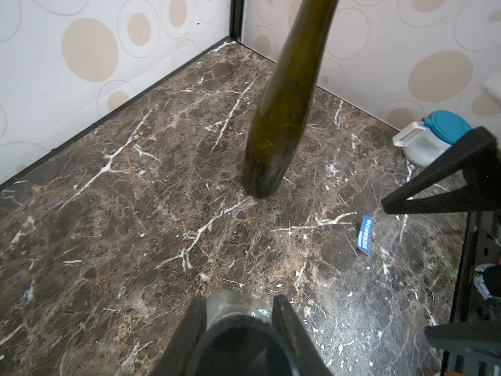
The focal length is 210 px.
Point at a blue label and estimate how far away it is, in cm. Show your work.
Location: (369, 221)
Edge pixels: (362, 251), (367, 216)
Size in the image = √((367 - 362)² + (251 - 216)²) = 35 px
True size ≈ 6.0 cm
Depth = focal length · true size / size in the image = 210 · 6.0 / 35 = 36.0 cm
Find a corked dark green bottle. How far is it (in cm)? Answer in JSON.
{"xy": [276, 129], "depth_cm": 26.0}
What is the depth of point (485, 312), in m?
0.327
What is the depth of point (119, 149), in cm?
42.0
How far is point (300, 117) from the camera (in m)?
0.249
